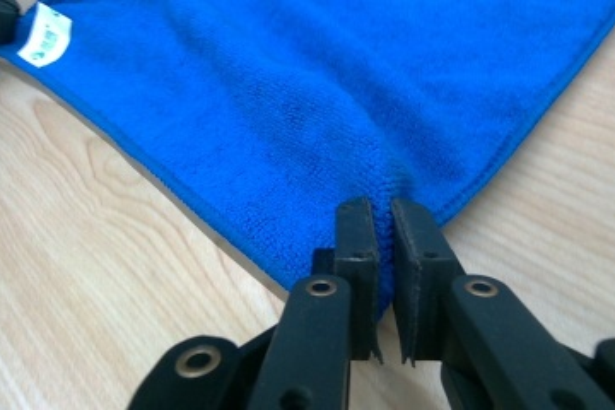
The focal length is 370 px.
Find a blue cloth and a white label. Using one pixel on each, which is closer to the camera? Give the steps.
Blue cloth: at (292, 106), depth ≈ 14.4 cm
White label: at (48, 41), depth ≈ 21.2 cm
Compare the depths: 14.4 < 21.2
Answer: blue cloth
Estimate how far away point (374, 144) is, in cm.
12.1
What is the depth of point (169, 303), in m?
0.13
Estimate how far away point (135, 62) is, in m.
0.19
